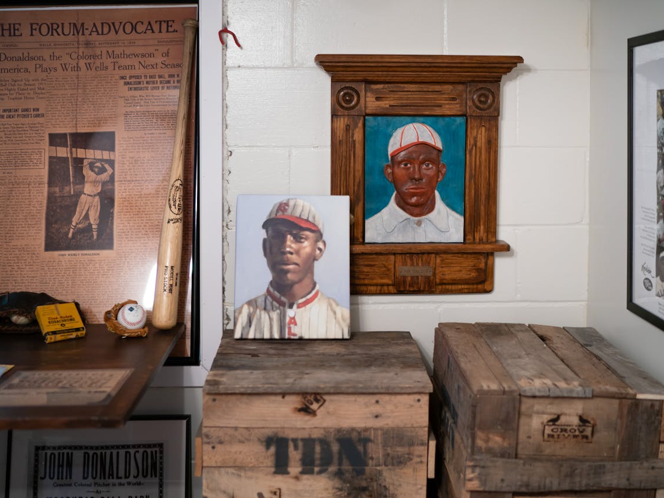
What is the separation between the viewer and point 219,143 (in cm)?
238

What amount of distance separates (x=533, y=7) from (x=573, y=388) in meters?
1.32

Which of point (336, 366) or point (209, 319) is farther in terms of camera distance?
point (209, 319)

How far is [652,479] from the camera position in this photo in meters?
1.75

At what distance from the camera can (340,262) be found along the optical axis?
2.29 m

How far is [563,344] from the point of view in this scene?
214 centimetres

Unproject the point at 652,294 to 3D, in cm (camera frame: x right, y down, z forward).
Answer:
(91, 13, 199)

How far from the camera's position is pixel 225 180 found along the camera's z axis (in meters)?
2.40

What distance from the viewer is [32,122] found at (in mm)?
2443

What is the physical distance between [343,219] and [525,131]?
2.33 feet

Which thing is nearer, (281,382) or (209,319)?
(281,382)

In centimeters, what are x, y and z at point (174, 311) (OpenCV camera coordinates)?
(-50, 20, 228)

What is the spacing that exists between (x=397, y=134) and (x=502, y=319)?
2.45ft

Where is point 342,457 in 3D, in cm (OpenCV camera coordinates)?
(3, 56, 189)

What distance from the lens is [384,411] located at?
1891mm

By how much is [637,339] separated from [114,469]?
1.76 metres

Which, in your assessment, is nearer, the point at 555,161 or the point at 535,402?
the point at 535,402

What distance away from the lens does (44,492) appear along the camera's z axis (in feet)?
7.99

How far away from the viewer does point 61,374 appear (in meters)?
1.87

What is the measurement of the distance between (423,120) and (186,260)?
936 millimetres

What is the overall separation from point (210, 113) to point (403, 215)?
2.41 ft
